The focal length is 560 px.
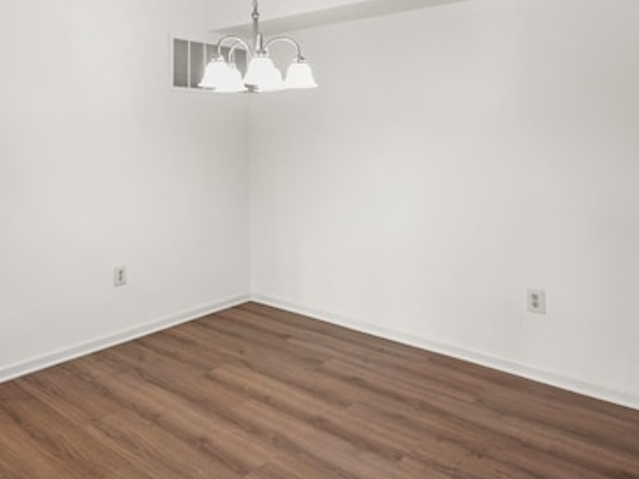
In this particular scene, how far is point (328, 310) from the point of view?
4.39m

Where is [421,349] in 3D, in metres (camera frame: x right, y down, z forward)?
(0.66, 0.72, 3.87)

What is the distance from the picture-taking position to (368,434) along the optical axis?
2.78m

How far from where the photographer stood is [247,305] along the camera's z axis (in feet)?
15.5

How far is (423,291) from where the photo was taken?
3.85m

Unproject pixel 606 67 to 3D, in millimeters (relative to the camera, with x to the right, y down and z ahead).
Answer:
(1493, -909, 3040)

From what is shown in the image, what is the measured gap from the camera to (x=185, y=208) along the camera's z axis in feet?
13.8

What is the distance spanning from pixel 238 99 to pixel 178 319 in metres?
1.85

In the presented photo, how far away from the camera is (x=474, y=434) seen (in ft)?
9.24

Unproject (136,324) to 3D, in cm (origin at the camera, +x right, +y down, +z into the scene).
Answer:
(-130, 60, 392)

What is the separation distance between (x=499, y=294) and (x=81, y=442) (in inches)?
96.4

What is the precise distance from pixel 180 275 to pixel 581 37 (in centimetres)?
305

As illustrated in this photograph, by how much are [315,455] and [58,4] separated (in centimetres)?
291

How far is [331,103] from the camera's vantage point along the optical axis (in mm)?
4136

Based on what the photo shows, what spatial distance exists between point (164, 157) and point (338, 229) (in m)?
1.40

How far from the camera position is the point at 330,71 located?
4.11 metres

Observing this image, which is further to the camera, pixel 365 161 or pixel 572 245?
pixel 365 161

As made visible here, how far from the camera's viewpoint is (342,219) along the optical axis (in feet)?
13.8

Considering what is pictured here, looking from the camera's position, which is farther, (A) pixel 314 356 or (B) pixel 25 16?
(A) pixel 314 356

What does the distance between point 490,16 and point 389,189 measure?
125cm
